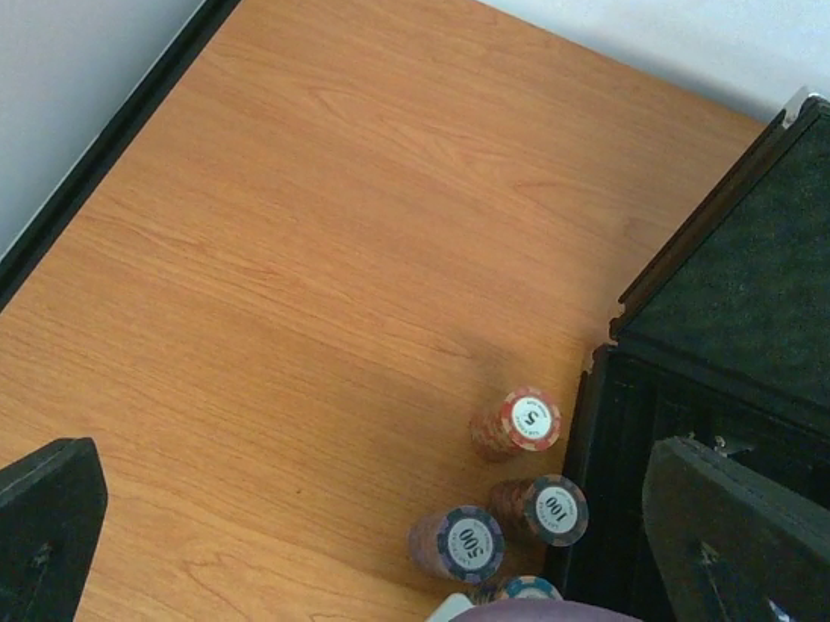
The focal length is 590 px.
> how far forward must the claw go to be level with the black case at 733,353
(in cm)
Around 29.5 centimetres forward.
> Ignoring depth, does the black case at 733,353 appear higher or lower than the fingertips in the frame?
The black case at 733,353 is higher in the frame.
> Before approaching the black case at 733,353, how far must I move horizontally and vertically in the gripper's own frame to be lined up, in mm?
It's 266 millimetres to the right and 172 millimetres down in the gripper's frame.
